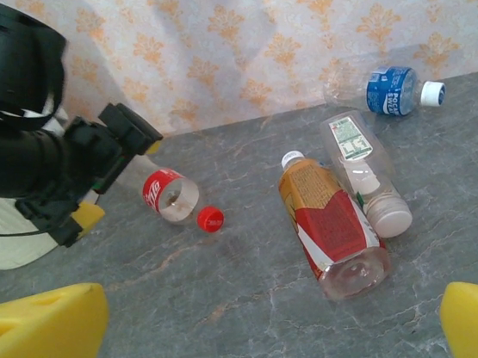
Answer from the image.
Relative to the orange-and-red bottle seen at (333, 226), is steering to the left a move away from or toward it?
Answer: Away from
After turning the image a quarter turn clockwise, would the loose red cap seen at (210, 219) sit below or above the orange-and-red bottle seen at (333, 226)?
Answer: Above
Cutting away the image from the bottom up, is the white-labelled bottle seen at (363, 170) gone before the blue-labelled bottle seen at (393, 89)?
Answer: Yes
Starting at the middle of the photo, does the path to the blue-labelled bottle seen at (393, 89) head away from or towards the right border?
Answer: Towards
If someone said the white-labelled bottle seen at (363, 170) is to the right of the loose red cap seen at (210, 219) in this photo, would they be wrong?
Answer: No
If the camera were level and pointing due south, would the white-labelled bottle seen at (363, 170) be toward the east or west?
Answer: West
